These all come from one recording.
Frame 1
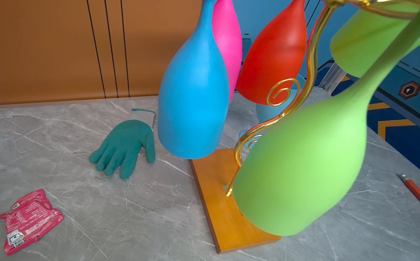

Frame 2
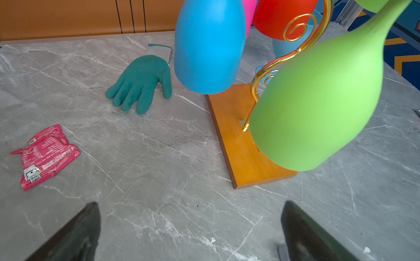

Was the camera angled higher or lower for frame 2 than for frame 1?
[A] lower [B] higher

A

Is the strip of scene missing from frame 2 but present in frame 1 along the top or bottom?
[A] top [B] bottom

A

